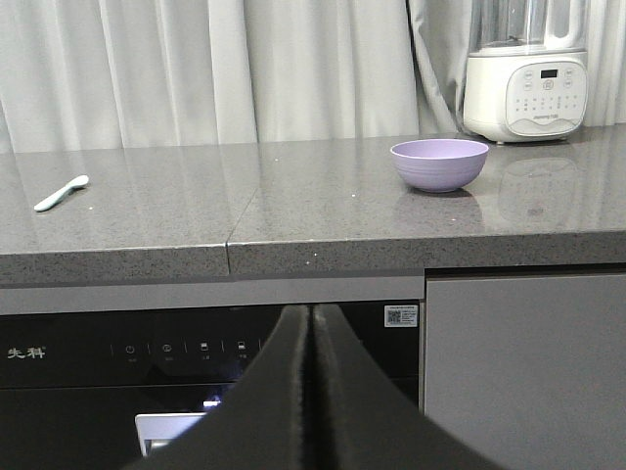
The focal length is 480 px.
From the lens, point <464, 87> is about 112.5 cm away.
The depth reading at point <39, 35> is 113.3 cm.
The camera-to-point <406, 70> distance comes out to 110.4 cm.
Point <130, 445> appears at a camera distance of 68.4 cm.
